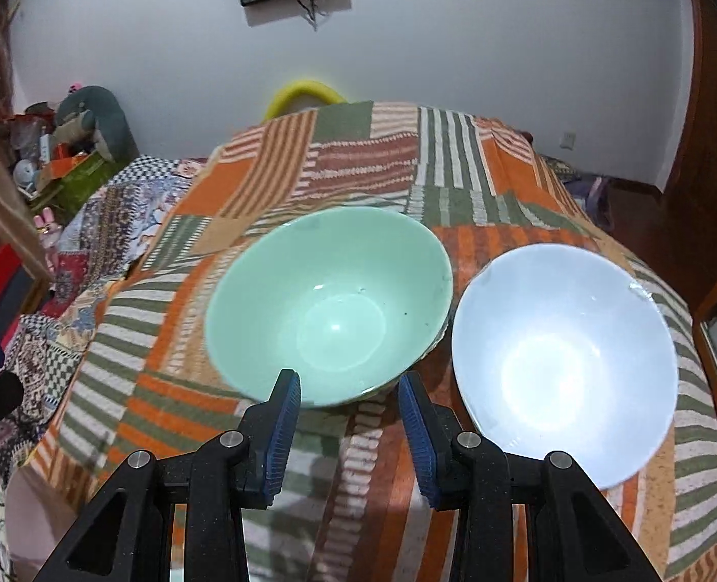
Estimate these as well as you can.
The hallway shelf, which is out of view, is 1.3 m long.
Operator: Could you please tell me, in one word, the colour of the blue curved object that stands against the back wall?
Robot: Yellow
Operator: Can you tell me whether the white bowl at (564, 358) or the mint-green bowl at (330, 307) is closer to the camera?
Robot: white bowl
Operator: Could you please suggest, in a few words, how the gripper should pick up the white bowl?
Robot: Gently, by its rim.
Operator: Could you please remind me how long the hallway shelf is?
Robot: The hallway shelf is 1.3 m long.
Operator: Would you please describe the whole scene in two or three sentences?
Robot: A mint-green bowl and a white bowl sit side by side on a surface covered with a striped, patterned cloth in orange, green, brown and white. Two dark gripper fingers with blue pads reach in from the bottom of the view. Behind them are a pale wall, a yellow curved object and some clutter on the left.
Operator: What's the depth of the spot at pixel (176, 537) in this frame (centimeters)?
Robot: 12.3
